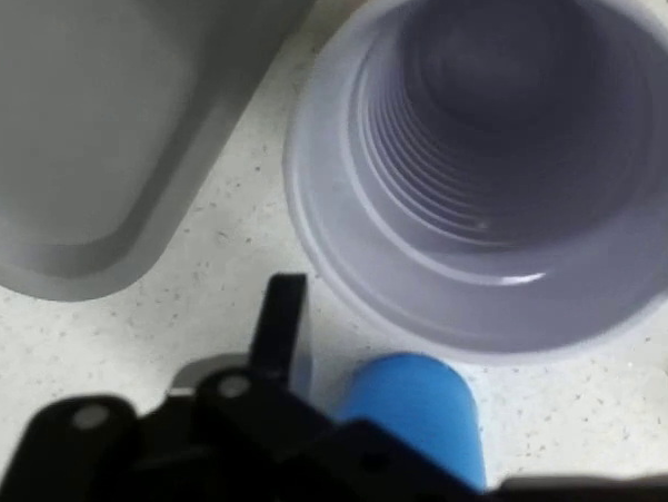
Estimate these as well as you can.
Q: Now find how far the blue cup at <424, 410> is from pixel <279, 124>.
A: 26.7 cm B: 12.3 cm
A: B
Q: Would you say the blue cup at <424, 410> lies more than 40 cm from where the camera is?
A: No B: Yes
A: A
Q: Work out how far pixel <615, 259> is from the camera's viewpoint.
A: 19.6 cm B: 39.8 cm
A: A
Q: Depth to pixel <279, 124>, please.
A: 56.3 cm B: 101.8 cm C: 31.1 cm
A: C
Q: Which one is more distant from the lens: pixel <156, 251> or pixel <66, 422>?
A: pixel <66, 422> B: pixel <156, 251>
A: B
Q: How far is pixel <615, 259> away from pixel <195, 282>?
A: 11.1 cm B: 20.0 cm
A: B
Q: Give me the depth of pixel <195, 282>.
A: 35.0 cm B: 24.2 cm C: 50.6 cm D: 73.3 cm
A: A
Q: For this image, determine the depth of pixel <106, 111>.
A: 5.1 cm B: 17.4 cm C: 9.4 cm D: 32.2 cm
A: D
